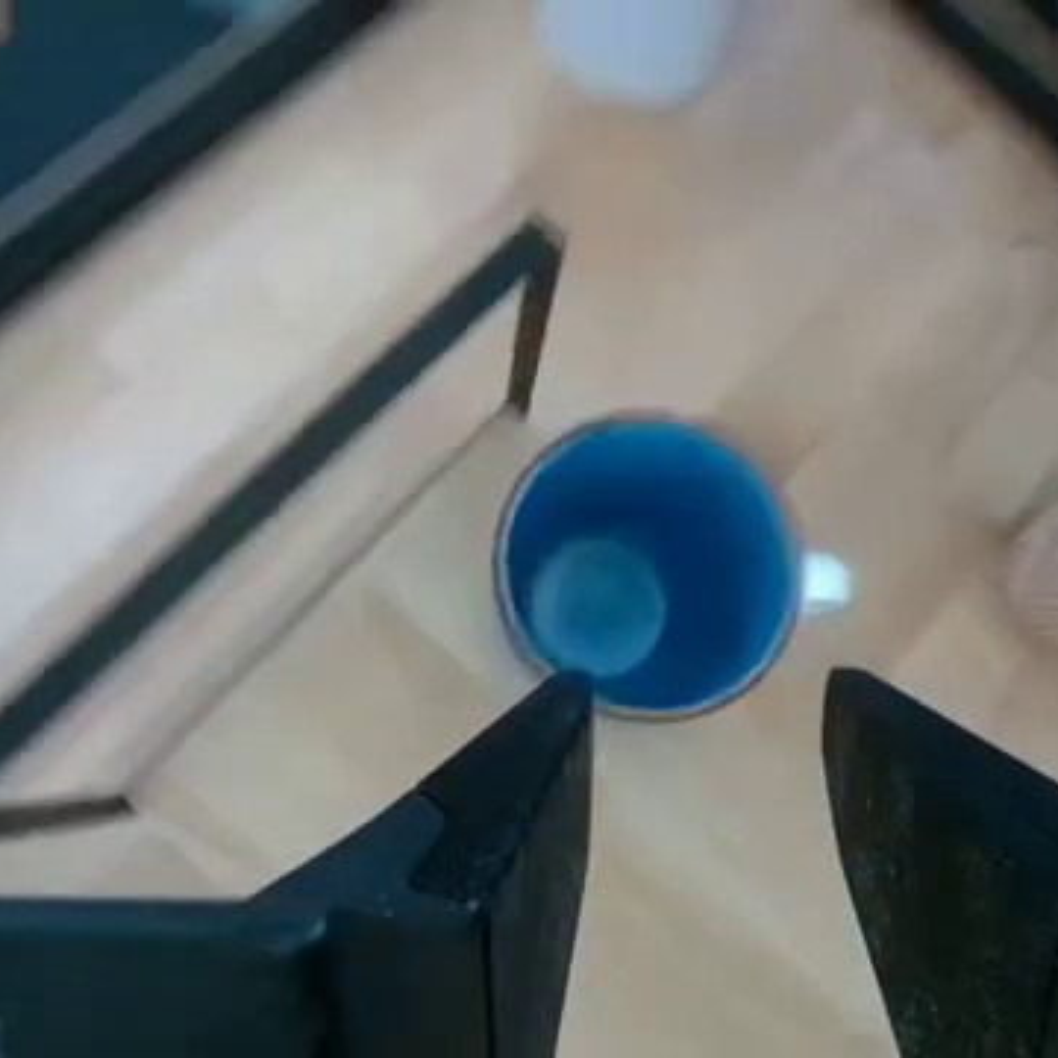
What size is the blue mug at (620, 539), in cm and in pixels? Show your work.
Physical span: about 8.7 cm
Edge pixels: (542, 453), (751, 684)
Apparent span = sqrt((751 - 542)^2 + (684 - 453)^2) = 312 px
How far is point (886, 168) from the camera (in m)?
0.50
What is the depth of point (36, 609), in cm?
37.4
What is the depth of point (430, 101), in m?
0.46
